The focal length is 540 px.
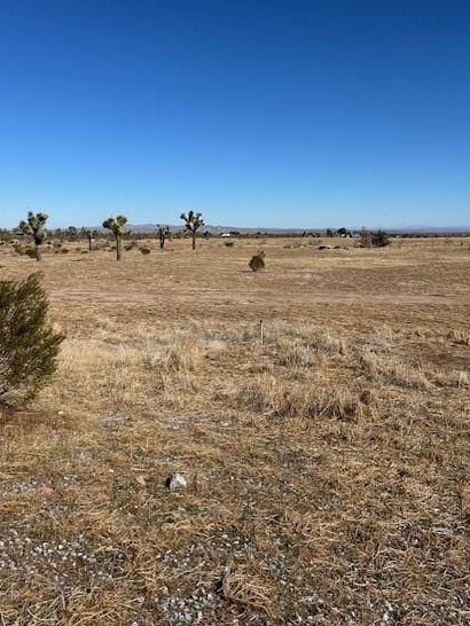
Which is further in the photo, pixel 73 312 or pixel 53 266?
pixel 53 266

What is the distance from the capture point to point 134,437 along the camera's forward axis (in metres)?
6.34

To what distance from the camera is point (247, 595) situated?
3552 millimetres

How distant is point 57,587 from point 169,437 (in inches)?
114

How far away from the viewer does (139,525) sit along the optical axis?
4407 millimetres

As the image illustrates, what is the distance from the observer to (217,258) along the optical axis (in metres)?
57.7

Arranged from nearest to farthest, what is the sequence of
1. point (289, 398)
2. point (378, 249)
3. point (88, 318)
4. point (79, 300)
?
point (289, 398), point (88, 318), point (79, 300), point (378, 249)

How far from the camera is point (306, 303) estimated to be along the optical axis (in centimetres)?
2289

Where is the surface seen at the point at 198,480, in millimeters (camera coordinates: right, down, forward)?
(-347, 1609, 5261)

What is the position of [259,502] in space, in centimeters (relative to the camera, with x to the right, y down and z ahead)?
(22, 168, 488)

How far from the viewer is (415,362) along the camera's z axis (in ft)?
36.2

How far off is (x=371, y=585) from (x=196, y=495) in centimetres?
176

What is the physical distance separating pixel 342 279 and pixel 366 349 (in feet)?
75.6

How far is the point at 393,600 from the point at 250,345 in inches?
353

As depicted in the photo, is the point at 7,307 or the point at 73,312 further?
the point at 73,312

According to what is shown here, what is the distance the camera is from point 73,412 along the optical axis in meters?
7.16

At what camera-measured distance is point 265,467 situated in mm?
5663

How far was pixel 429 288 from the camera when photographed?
29.4m

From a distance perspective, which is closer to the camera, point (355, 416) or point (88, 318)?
point (355, 416)

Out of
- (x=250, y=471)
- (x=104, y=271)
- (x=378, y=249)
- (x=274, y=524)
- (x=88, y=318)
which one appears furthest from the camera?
(x=378, y=249)

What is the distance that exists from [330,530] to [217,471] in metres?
1.44

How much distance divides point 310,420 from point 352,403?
80cm

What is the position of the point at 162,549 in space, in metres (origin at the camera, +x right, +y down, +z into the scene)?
(-0.54, 1.75, 4.07)
